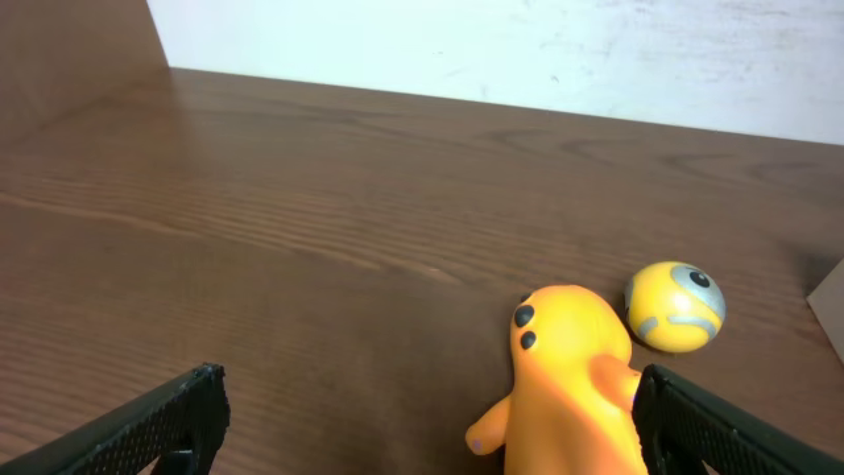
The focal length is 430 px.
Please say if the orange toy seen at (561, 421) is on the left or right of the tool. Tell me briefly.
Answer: Should be right.
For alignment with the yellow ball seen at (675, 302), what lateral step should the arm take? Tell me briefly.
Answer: About 15.0 centimetres right.
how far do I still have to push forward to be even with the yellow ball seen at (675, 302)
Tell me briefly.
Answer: Close to 14.0 centimetres.
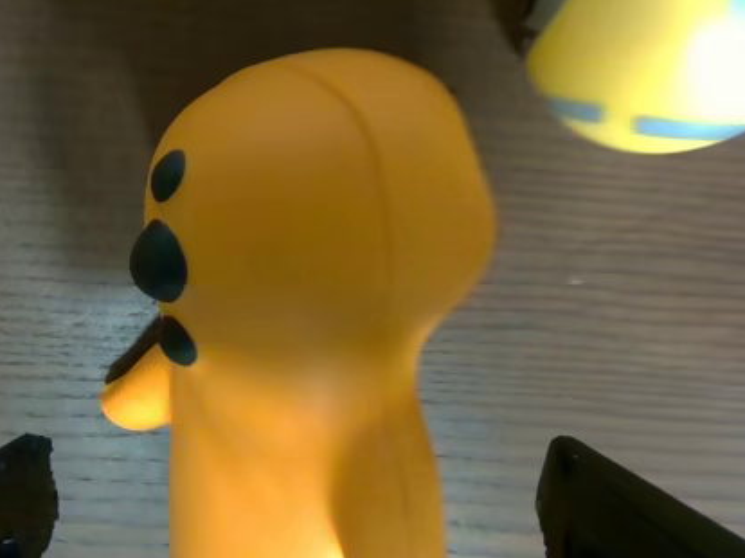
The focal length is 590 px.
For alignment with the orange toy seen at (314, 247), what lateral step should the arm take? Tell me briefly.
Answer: About 0.5 centimetres right.
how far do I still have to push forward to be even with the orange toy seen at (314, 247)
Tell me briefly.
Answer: Close to 1.2 centimetres.
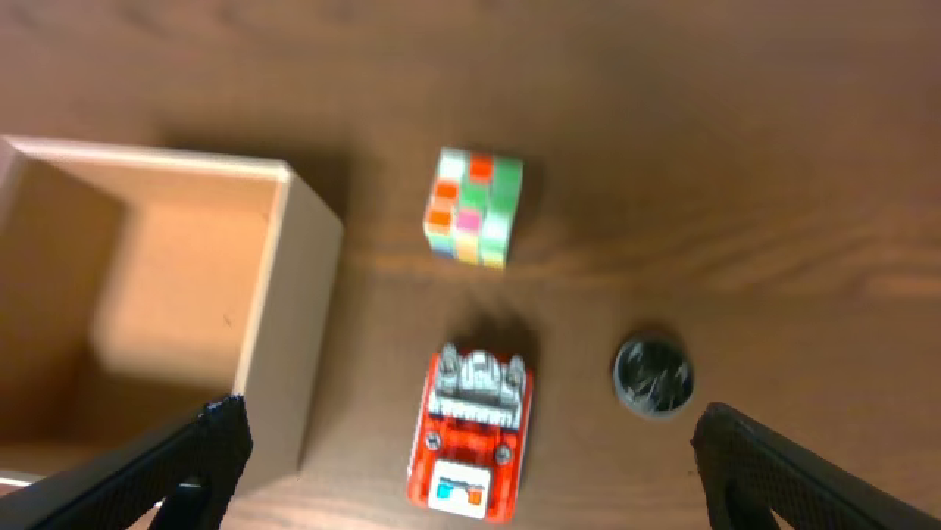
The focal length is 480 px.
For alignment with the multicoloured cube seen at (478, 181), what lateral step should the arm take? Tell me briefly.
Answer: About 0.7 centimetres right.
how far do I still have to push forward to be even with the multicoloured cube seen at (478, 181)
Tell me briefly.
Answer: Close to 23.5 centimetres.
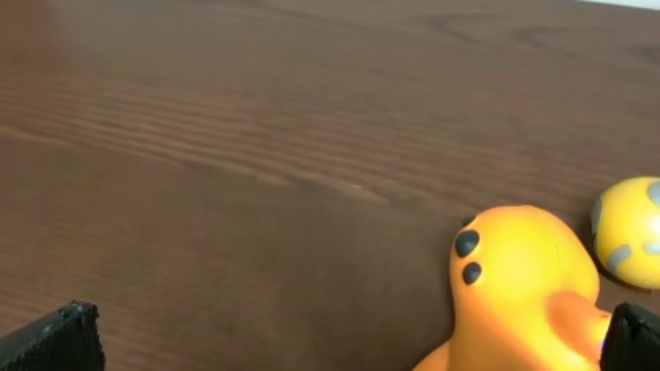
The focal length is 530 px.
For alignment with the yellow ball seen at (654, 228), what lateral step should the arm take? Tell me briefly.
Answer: About 15.0 centimetres right.
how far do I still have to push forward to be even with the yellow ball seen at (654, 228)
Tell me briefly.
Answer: Close to 14.0 centimetres.
